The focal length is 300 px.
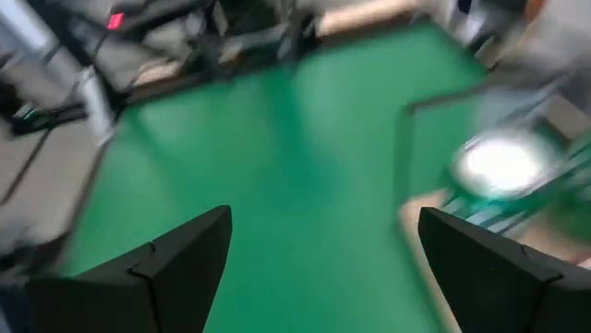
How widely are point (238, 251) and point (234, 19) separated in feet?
1.01

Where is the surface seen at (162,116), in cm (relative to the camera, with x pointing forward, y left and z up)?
(63.7, 29.4, 11.0)

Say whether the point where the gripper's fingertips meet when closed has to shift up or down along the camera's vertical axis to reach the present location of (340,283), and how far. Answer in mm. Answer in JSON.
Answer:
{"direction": "down", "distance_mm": 107}

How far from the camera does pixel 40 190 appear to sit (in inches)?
22.01

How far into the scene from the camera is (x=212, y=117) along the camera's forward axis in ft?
1.97

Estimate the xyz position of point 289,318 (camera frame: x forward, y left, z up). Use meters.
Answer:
(0.312, 0.011, -0.159)

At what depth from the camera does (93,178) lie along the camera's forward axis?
1.798 feet

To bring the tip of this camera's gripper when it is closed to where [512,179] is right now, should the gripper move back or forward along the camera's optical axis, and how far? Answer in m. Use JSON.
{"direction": "forward", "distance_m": 0.084}

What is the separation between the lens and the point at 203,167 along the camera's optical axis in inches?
19.97

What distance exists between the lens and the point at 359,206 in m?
0.39

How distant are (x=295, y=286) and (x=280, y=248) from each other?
0.05 m

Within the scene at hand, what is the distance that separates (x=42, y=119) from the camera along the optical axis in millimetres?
707

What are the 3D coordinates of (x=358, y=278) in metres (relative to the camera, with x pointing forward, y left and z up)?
(0.322, -0.064, -0.121)

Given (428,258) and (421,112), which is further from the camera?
(421,112)

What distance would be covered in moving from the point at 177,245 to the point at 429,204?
31.4 centimetres

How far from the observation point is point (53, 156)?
0.62 meters

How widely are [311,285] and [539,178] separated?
232 millimetres

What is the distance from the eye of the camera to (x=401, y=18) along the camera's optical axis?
68.0cm

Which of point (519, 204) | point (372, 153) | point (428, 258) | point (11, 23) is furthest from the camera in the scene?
point (11, 23)

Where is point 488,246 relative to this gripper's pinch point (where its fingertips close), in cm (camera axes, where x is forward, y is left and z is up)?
(-3.6, -3.7, -0.1)

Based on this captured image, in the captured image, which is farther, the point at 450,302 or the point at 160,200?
the point at 160,200

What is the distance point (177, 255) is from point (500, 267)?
0.07 meters

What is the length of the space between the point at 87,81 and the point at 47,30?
0.10 m

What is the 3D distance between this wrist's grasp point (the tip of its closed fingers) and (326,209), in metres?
0.29

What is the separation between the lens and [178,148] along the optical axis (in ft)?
1.82

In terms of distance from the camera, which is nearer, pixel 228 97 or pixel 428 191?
pixel 428 191

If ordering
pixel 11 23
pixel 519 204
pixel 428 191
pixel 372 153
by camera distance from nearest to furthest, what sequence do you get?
pixel 519 204
pixel 428 191
pixel 372 153
pixel 11 23
